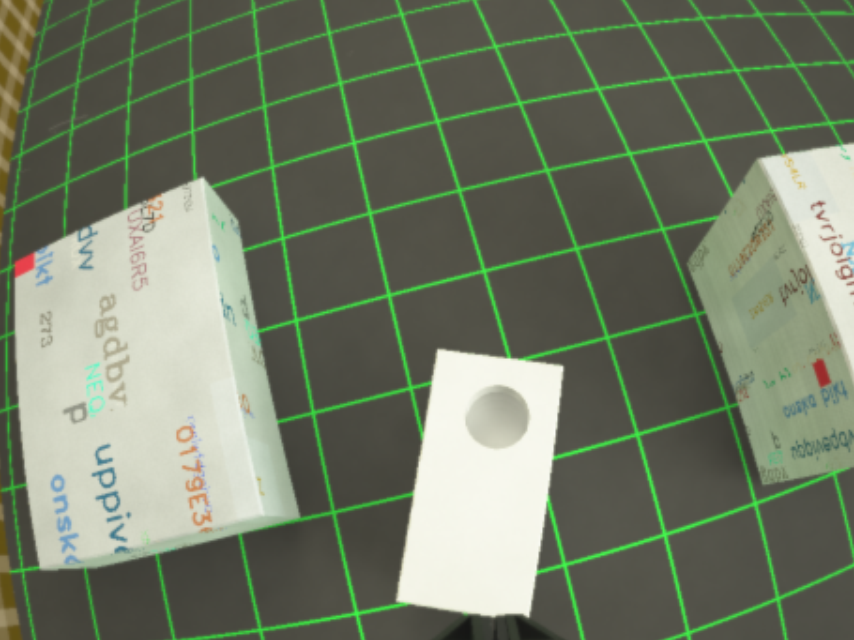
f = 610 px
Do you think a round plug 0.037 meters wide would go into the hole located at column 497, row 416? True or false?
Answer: false
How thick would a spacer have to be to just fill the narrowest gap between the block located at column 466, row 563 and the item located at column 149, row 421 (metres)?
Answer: approximately 0.044 meters
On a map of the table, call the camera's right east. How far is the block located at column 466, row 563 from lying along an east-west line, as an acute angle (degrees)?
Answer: approximately 81°
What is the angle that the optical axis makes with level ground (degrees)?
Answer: approximately 70°
